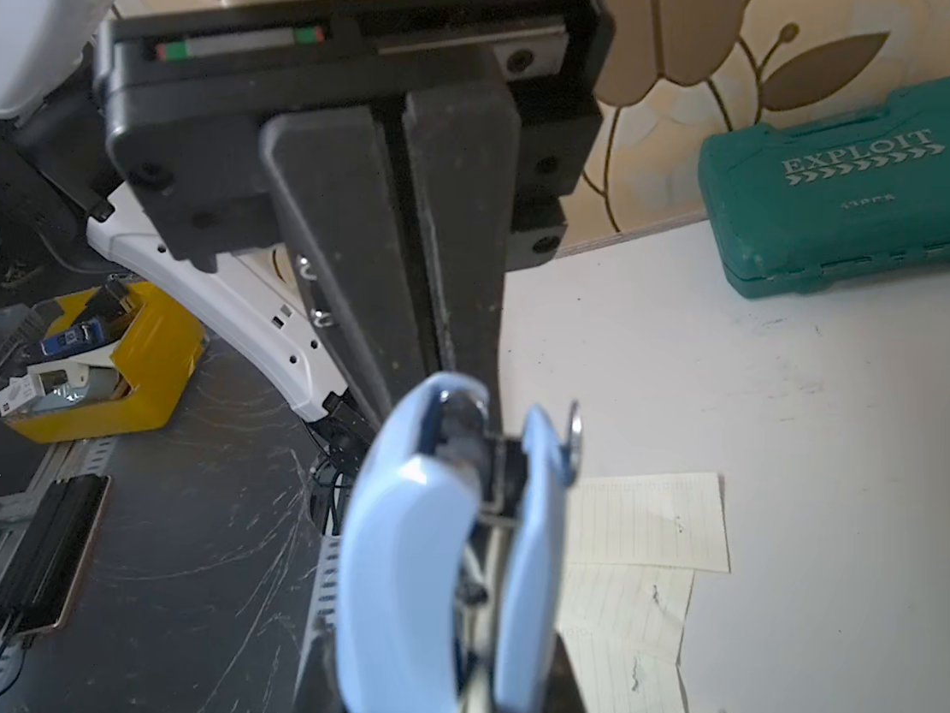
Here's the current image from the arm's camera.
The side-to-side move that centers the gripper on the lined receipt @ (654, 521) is 0.171 m right.
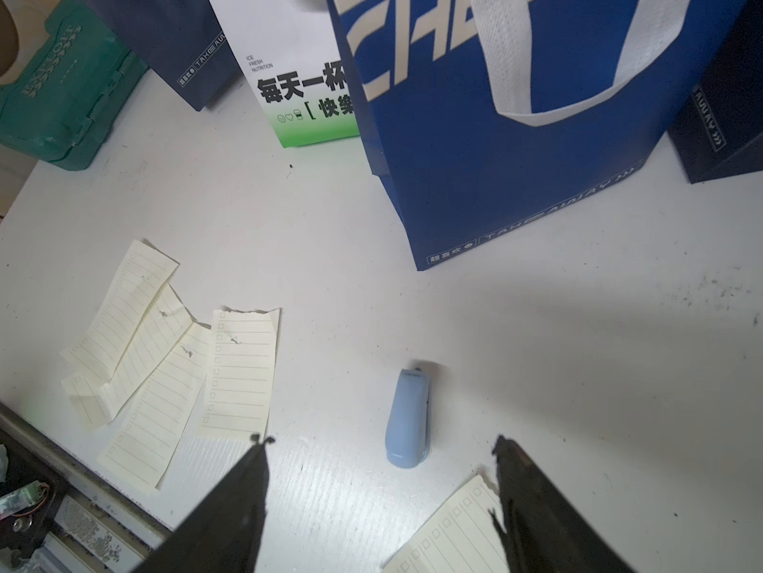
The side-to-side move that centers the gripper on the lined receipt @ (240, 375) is 0.128 m left.
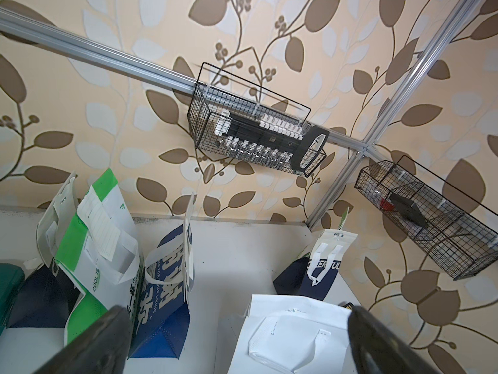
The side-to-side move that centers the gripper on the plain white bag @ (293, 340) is 0.101 m right.
